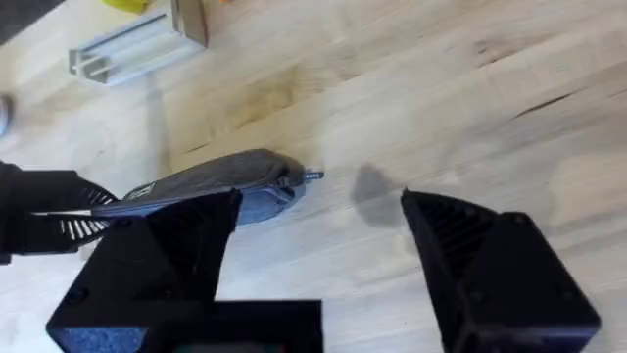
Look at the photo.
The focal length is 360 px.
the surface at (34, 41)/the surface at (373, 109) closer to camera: The surface at (373, 109)
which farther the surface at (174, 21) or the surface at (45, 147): The surface at (45, 147)
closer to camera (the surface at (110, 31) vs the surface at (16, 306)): The surface at (110, 31)
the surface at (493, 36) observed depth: 37 cm
